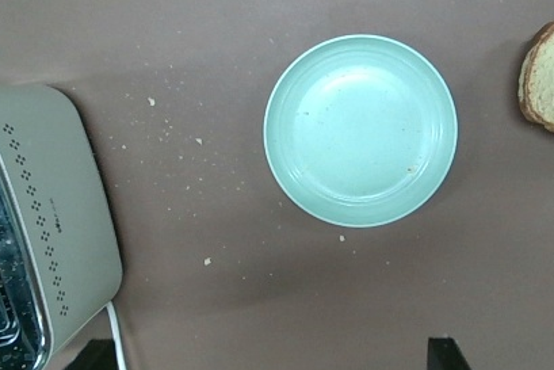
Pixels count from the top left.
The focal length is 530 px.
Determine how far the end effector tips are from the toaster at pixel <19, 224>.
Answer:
318 millimeters
